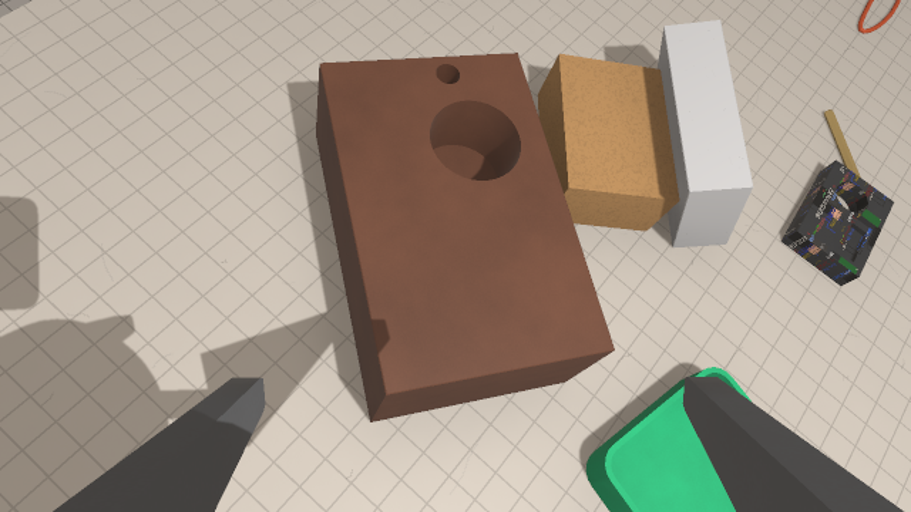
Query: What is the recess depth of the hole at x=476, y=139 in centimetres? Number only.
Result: 4.7
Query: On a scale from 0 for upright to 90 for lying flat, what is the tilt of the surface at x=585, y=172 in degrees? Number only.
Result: 90
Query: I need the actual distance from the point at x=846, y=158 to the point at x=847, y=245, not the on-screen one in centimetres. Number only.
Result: 8.8
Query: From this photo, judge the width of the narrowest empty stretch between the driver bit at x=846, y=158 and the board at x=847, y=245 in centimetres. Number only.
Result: 0.5
